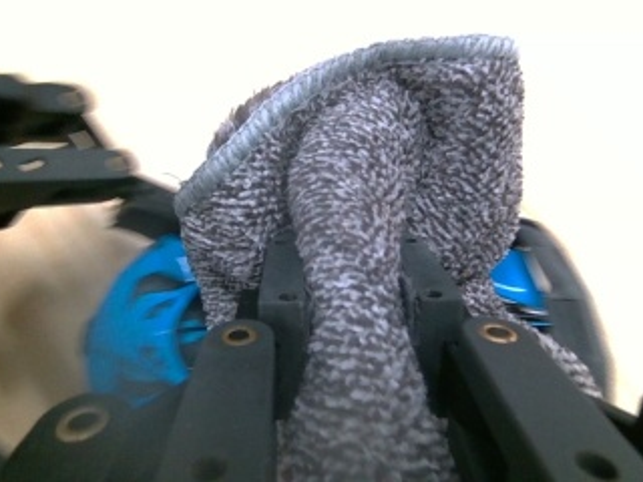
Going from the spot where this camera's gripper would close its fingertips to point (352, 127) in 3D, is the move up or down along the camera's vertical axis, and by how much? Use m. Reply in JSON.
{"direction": "up", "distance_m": 0.027}

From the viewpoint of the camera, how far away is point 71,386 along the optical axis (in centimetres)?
14.0

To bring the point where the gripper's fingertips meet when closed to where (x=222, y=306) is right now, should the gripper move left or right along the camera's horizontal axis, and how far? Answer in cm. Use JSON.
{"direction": "left", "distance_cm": 2.6}

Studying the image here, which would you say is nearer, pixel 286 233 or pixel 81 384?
pixel 286 233

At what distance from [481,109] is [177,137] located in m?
0.142

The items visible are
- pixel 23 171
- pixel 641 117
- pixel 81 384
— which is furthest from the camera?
pixel 641 117

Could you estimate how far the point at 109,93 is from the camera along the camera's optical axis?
19.9 centimetres

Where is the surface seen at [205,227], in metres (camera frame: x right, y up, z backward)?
(-0.023, 0.003, -0.086)

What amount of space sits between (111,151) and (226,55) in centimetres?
10.8

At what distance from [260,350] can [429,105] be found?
0.057 m

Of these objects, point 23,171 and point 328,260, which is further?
point 23,171

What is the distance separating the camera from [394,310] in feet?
0.235

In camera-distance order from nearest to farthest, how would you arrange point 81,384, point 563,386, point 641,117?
point 563,386 < point 81,384 < point 641,117

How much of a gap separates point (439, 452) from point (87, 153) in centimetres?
11.7

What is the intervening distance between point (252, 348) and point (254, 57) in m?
0.186

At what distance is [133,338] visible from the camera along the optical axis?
122mm

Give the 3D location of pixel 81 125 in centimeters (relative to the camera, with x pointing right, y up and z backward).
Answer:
(-7.4, 3.6, -13.1)

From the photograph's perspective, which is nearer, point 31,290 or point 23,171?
point 23,171

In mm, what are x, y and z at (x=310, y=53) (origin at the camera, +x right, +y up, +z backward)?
(-6, 93, -216)

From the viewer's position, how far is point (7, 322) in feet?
0.488

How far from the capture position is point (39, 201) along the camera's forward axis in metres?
0.114

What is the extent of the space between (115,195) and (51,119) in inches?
1.10

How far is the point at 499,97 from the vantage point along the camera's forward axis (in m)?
0.083

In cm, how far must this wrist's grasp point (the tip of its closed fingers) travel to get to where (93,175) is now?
7.3

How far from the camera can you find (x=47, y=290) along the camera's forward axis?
155mm

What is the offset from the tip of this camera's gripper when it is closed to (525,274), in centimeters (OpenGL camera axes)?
(5.6, -0.3, -1.9)

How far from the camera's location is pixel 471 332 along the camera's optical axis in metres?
0.068
